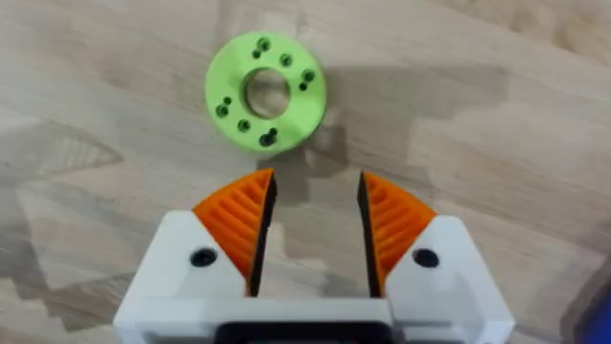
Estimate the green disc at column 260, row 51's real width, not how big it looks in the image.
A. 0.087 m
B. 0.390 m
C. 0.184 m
A
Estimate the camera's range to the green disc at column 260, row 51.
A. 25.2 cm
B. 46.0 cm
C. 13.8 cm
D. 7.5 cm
A
